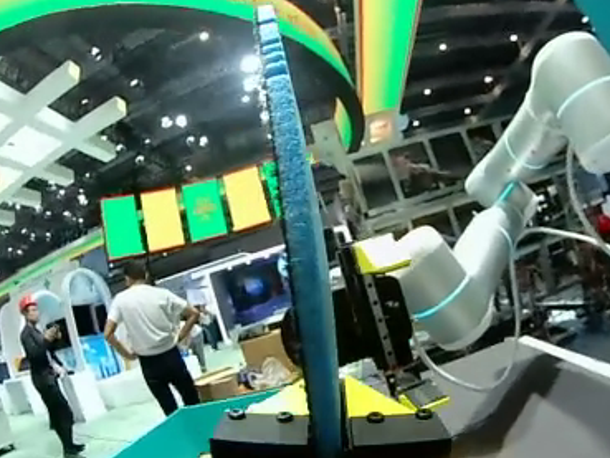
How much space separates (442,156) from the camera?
2555 mm

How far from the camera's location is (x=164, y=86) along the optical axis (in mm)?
4931

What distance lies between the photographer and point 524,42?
5111mm

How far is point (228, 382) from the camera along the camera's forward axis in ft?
9.28

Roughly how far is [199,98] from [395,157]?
13.348 ft

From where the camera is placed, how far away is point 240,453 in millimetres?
69

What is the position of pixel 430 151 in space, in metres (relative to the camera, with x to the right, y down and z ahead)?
(0.972, -0.624, 2.583)

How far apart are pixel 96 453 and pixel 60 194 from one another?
18.150ft

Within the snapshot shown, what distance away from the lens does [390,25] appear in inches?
154.92

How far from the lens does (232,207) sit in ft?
21.56

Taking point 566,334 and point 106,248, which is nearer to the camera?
point 566,334

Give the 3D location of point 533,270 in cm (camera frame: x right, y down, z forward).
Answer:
(186.7, 32.0, 242.7)

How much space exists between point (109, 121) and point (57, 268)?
12.128ft

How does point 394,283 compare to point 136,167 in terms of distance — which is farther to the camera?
point 136,167

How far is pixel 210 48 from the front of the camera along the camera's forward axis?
4486mm

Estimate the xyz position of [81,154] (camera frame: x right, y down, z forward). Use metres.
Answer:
(-4.187, -1.427, 5.465)

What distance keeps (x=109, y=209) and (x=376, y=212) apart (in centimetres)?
604.6

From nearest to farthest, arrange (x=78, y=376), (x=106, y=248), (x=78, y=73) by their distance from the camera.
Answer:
1. (x=78, y=73)
2. (x=78, y=376)
3. (x=106, y=248)

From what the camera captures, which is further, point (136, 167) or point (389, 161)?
point (136, 167)

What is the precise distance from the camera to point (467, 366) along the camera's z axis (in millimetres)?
825

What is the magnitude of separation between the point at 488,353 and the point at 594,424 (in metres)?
0.55

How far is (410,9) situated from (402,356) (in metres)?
4.64

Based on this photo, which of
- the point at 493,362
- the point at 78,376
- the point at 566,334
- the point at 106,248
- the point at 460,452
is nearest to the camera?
the point at 460,452
